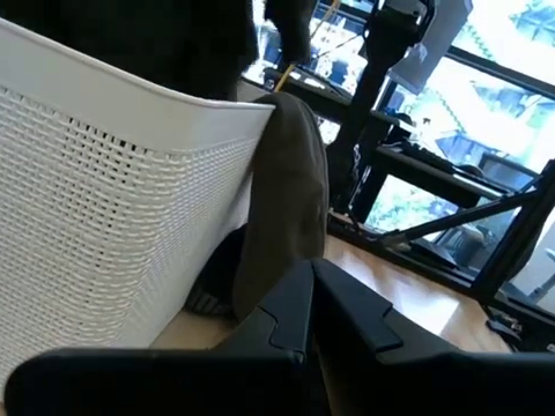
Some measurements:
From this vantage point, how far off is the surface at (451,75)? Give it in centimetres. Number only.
274.3
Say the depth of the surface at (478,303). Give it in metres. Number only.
0.717
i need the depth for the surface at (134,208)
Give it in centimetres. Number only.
16.9
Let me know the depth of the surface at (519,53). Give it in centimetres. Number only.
264.4
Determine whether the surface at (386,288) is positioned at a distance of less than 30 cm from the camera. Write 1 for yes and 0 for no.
0
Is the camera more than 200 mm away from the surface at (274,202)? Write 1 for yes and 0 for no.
1
